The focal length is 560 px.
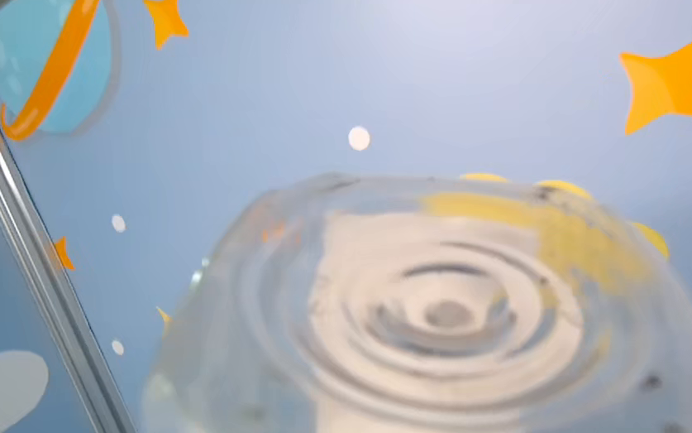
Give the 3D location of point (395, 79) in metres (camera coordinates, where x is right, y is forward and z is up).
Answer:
(0.044, 0.461, 0.107)

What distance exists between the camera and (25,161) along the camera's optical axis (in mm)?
738

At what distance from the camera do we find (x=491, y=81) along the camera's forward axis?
16.57 inches

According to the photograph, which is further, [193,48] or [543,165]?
[193,48]

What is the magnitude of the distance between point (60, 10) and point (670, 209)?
62.0 cm

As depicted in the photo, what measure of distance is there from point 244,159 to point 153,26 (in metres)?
0.148

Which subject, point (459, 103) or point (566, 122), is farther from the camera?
point (459, 103)

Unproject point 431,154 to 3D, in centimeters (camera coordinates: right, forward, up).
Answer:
(7.5, 46.5, 4.9)

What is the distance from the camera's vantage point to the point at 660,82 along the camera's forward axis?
36.1cm

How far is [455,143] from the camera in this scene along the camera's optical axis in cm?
45.1

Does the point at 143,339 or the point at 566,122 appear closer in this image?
the point at 566,122

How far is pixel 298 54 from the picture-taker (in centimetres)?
50.0

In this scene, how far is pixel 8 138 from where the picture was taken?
29.14 inches

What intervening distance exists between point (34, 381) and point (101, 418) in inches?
3.75

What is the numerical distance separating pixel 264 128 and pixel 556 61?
0.902 ft

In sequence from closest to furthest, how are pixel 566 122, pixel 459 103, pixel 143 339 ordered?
pixel 566 122
pixel 459 103
pixel 143 339

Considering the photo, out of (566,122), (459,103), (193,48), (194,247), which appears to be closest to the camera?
(566,122)

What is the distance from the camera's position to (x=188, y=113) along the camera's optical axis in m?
0.585

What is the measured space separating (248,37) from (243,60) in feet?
0.068

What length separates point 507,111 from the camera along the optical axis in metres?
0.422

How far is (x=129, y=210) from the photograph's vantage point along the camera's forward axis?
67.4 centimetres

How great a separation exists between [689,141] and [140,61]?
20.04 inches

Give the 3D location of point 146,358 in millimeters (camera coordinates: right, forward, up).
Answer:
(-246, 744, -169)
